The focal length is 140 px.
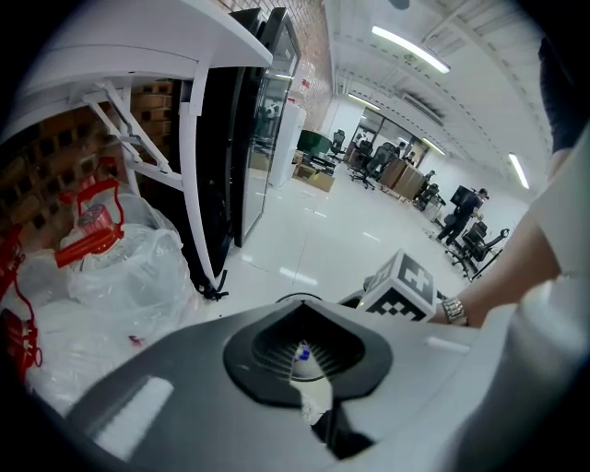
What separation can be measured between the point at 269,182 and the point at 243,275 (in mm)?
1070

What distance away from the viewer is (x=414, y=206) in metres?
3.912

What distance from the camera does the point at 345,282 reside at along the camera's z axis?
816 millimetres

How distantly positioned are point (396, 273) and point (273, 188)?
4.747 ft

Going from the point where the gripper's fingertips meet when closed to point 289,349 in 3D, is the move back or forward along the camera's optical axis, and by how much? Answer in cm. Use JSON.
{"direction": "back", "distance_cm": 2.4}

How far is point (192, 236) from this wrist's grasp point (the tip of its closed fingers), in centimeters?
39.2

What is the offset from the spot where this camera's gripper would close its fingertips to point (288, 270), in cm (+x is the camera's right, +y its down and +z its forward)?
(-6.8, 15.5, 64.7)

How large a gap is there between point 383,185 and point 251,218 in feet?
13.109

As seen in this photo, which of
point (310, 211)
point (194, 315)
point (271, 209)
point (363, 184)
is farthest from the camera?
point (363, 184)

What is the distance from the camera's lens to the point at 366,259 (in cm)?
105.3

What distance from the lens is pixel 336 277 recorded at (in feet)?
2.699

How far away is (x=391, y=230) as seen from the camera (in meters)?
1.712

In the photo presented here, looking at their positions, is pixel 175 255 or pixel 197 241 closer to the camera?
pixel 175 255

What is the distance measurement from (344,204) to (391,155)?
6.702ft

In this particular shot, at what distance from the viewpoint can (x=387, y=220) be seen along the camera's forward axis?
1.905 metres

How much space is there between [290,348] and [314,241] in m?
0.934

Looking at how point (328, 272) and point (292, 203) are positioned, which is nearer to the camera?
point (328, 272)

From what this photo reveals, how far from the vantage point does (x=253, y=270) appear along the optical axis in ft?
2.257

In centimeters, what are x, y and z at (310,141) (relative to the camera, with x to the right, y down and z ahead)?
(19.9, -161.9, 218.2)

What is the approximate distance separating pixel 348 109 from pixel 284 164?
4.446 meters

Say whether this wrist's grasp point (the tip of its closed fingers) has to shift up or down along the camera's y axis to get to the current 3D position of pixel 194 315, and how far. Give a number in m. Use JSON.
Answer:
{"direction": "down", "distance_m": 0.199}

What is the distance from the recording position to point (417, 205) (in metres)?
3.857

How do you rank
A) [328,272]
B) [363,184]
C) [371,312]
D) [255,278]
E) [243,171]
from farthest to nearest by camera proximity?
[363,184]
[328,272]
[255,278]
[243,171]
[371,312]

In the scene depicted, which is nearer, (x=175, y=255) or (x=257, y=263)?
(x=175, y=255)

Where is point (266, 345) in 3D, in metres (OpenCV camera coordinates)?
(-0.018, 0.064, 0.065)

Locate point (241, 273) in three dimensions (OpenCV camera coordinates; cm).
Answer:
(-29.0, 20.1, 65.2)

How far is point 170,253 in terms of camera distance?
216mm
